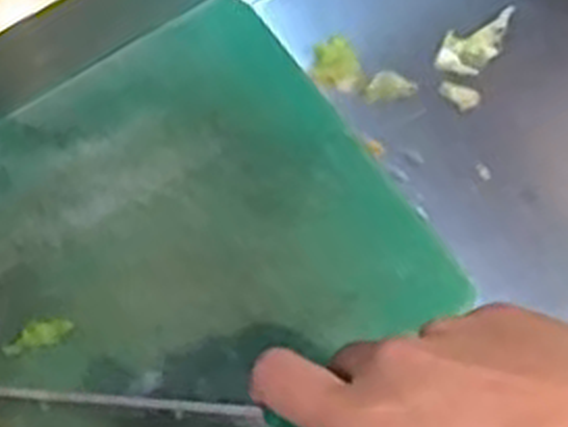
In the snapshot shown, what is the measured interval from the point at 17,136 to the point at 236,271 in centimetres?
12.2

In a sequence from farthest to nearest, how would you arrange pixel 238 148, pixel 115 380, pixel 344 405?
pixel 238 148 → pixel 115 380 → pixel 344 405

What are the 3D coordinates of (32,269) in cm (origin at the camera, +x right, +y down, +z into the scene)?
(-11.3, 2.5, 52.2)

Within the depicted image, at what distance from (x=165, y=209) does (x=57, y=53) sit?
0.351ft

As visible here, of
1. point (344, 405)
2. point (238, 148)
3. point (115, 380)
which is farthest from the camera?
point (238, 148)

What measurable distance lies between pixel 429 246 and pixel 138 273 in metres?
0.13

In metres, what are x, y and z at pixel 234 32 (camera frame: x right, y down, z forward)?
(-0.025, -0.089, 0.587)

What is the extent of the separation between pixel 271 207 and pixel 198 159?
42 mm

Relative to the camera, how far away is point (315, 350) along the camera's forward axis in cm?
52.3

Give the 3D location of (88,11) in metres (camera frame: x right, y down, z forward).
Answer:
(-0.098, -0.102, 0.594)

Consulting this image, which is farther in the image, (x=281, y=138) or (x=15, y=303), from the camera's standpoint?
(x=281, y=138)

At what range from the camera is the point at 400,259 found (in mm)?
542

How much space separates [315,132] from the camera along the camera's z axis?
22.24 inches

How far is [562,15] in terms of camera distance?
2.629 ft

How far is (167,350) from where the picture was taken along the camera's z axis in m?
0.52

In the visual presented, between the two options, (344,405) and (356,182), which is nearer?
(344,405)

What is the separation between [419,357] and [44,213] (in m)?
0.23

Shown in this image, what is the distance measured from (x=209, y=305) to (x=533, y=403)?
214 millimetres

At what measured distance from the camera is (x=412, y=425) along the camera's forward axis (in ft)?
1.15

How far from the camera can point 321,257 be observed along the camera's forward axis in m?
0.54

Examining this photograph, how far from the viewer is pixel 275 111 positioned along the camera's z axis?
0.57 m

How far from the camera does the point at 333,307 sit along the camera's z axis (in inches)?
20.88
